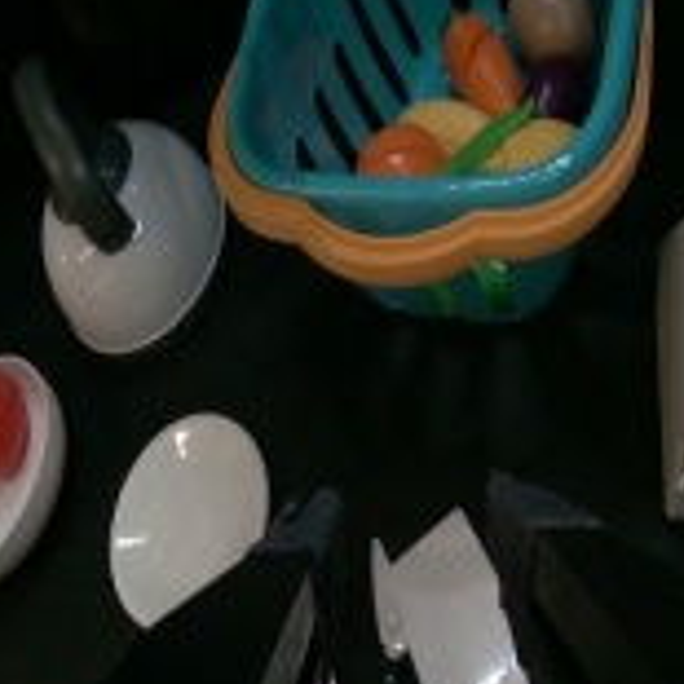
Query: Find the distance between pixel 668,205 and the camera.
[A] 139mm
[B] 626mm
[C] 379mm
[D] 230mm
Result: C
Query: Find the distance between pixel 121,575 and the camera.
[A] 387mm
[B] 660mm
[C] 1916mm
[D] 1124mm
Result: A
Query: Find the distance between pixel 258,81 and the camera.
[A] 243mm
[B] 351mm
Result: B
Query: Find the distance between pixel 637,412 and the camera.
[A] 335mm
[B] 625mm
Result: A
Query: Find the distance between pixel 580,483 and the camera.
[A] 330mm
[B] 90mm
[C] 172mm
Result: A
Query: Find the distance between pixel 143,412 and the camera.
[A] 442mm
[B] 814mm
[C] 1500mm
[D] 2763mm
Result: A
